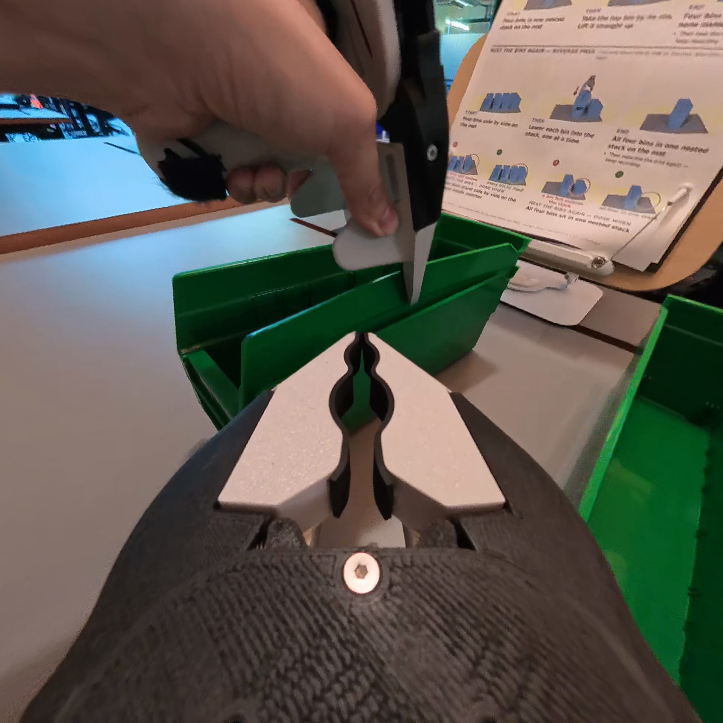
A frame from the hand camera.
| distance from camera to the separate green bin near (665, 469) | 25.3cm |
| camera range to the grey desk near (98, 371) | 31.0cm |
| closer to camera (the clipboard stand near (586, 129) vs pixel (200, 264)) | the clipboard stand near (586, 129) |
| pixel (616, 48) vs pixel (69, 149) nearer | pixel (616, 48) |
| pixel (280, 5) camera depth | 8.4cm |
| sensor-to-pixel (464, 260) distance | 24.0cm |
